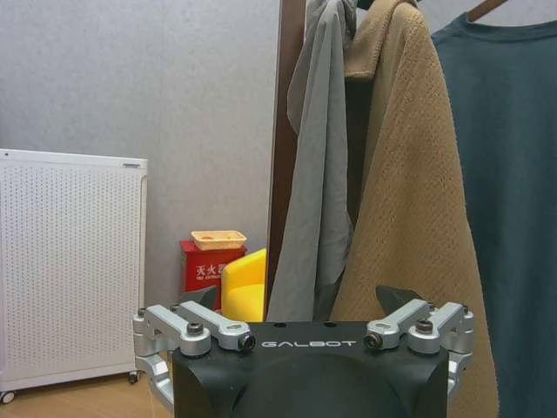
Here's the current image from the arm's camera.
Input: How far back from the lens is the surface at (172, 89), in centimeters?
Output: 161.7 centimeters
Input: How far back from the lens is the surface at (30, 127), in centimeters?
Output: 142.9 centimeters
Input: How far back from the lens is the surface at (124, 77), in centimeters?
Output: 152.8 centimeters
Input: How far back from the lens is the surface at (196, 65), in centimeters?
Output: 164.8 centimeters
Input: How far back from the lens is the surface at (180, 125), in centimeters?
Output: 165.6 centimeters
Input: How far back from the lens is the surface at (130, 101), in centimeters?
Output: 154.8 centimeters
